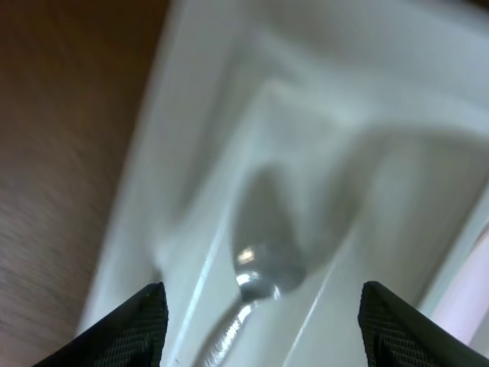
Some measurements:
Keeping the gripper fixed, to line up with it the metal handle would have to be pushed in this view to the right.
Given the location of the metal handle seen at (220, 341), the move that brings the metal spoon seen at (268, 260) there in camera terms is 23 mm to the left, 42 mm down and 11 mm forward.
